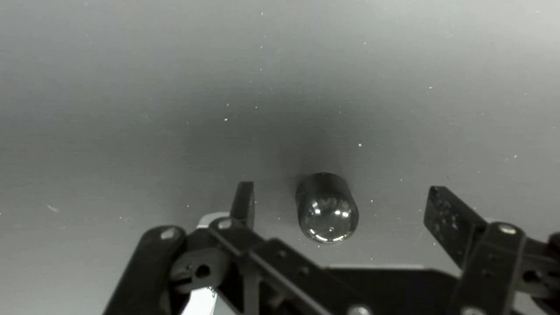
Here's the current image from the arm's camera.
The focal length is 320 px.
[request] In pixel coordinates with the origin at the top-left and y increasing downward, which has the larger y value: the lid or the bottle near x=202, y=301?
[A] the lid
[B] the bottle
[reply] B
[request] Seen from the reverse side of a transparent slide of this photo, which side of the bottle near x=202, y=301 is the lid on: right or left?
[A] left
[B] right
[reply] A
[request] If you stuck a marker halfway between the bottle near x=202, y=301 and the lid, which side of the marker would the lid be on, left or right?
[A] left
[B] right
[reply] B
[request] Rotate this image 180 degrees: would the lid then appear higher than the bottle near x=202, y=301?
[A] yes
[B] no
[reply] B
